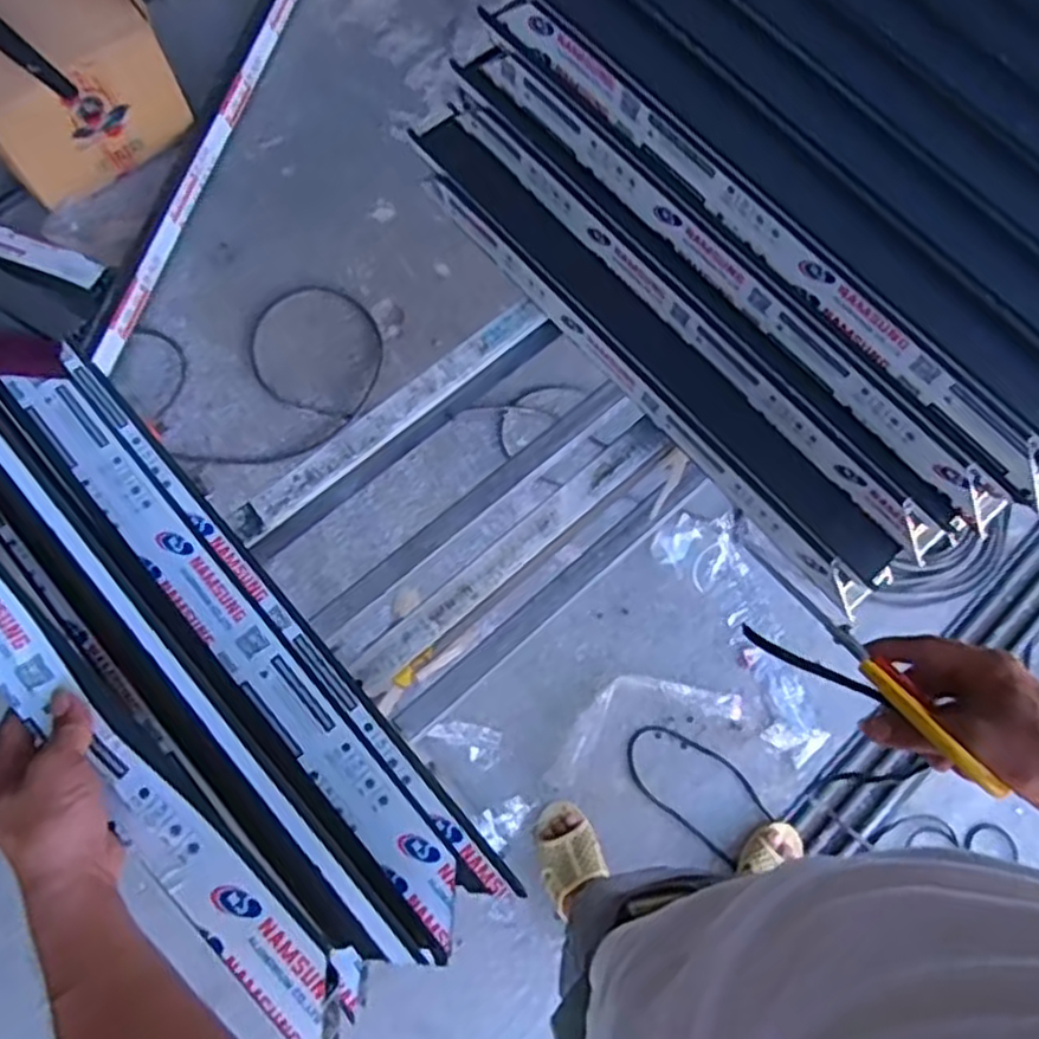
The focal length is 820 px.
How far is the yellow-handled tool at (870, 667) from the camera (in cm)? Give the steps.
Edges: (736, 538), (1009, 792)
Physical span across the view: about 25.0 cm
Span in pixels = sqrt((1009 - 736)^2 + (792 - 538)^2) = 373 px
Depth = focal length * physical span / span in pixels = 820 * 25.0 / 373 = 55.0 cm
